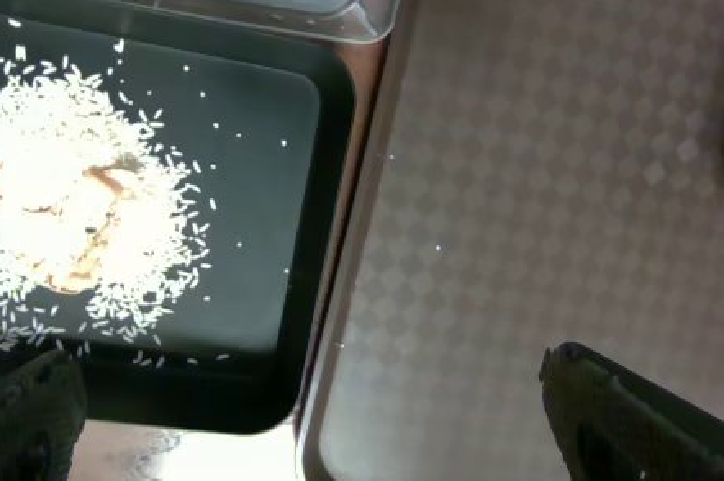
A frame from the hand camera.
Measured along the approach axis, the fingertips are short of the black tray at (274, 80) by 20 cm.
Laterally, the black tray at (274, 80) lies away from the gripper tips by 2 cm to the left.
